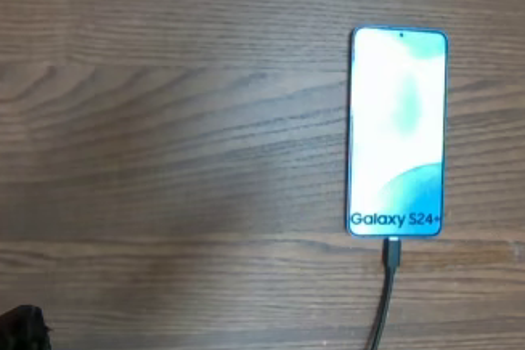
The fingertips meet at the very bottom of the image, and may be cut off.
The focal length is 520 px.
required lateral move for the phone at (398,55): right
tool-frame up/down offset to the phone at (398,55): 0.037m down
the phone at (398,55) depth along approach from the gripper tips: 0.315m
